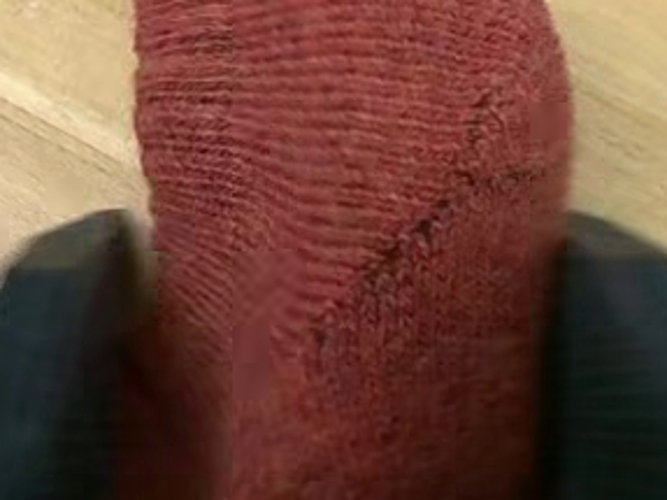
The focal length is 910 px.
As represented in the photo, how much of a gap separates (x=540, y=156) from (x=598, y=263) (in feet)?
0.04

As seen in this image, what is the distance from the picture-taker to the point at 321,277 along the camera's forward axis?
8.0cm

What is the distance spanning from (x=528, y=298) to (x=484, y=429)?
12 millimetres

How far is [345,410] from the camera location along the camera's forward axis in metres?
0.08

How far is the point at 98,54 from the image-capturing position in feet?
0.36

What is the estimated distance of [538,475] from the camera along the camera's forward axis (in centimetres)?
8.2

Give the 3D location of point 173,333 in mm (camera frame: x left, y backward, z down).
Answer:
(16, -90, 8)

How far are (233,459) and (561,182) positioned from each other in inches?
1.54

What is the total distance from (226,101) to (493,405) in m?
0.04

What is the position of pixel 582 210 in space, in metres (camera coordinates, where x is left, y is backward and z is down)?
(-0.029, -0.111, -0.005)

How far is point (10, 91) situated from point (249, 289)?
44 millimetres

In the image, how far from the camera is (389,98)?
3.31 inches

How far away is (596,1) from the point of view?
0.389 feet

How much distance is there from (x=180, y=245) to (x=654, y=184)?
59mm

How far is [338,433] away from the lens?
76 mm

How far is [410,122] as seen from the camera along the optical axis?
8.3 centimetres

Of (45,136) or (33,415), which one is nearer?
(33,415)

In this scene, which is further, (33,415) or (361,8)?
(361,8)

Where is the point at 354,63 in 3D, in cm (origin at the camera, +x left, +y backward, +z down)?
(-0.2, -8.6, -1.8)

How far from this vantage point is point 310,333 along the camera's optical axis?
78 mm
